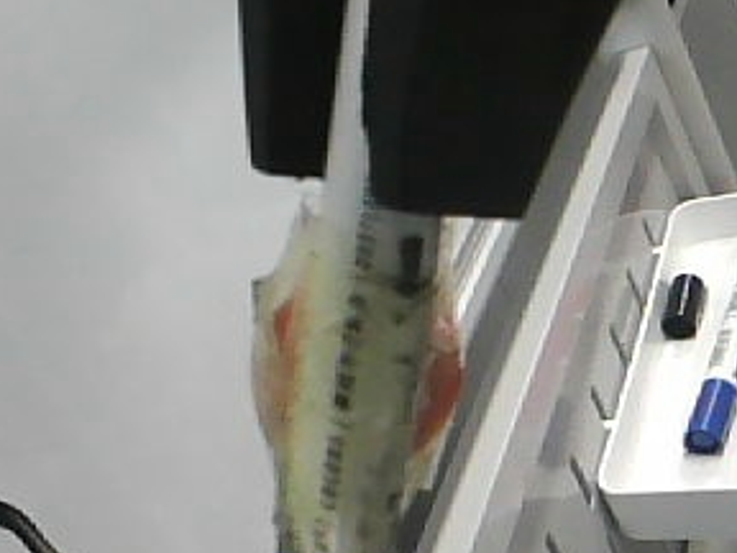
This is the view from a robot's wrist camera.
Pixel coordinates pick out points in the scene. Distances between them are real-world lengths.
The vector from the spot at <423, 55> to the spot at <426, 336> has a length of 3 cm.
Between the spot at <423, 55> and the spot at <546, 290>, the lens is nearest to the spot at <423, 55>.
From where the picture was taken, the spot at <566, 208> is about 52 cm away.
